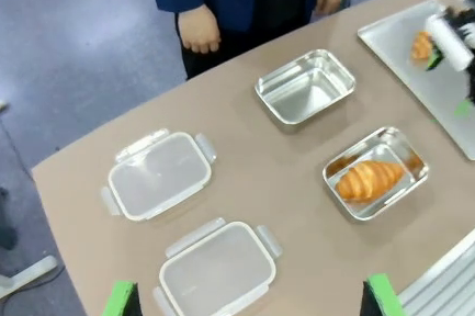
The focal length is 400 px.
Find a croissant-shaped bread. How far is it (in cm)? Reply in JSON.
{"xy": [368, 180], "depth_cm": 70.0}
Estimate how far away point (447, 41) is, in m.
0.433
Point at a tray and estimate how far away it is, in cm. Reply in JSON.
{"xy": [441, 89], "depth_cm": 83.4}
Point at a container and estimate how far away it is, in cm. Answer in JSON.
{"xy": [387, 145], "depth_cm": 75.9}
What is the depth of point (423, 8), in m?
0.941
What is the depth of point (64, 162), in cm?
77.0
